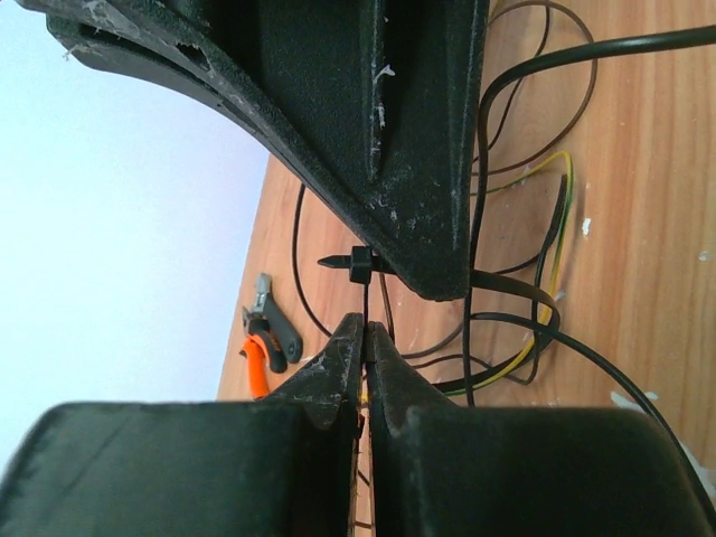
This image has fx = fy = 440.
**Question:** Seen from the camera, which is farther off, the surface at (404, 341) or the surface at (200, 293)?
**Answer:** surface at (200, 293)

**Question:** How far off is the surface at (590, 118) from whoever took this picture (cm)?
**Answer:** 16.7

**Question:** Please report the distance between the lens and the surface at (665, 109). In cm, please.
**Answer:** 14.1

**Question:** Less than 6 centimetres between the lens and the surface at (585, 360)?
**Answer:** nope

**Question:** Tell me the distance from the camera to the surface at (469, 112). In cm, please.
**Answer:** 10.0

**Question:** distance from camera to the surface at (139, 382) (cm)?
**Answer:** 59.4

